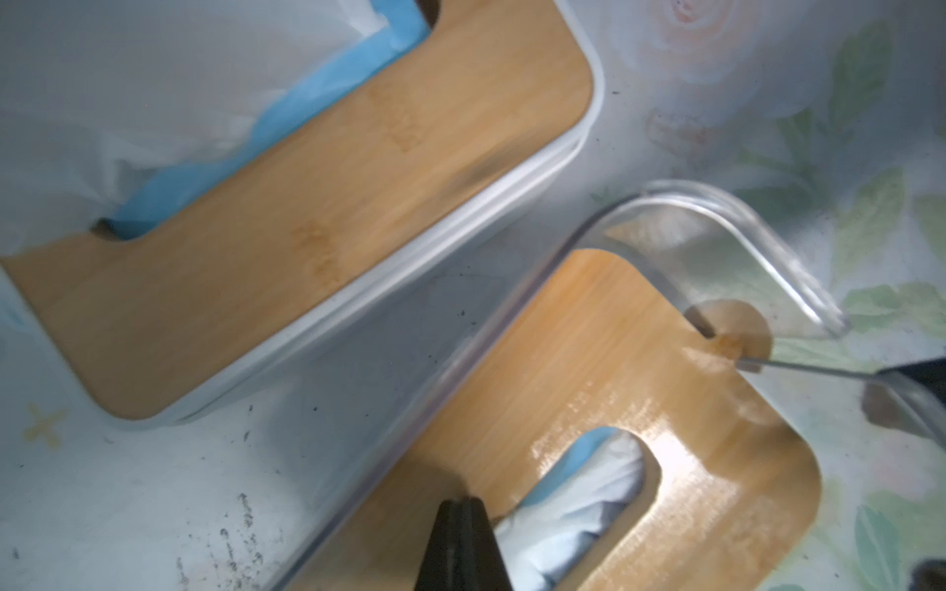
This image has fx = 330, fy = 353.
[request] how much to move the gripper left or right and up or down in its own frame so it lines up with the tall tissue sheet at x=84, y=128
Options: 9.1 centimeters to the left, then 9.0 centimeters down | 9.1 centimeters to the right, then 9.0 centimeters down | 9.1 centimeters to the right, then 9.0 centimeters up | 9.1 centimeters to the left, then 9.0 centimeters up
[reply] 9.1 centimeters to the left, then 9.0 centimeters up
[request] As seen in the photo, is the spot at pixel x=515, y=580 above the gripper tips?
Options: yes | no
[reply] no
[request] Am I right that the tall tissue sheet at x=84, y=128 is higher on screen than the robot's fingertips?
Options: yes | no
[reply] yes
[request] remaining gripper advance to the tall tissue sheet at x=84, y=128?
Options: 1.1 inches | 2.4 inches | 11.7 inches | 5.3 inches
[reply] 1.1 inches
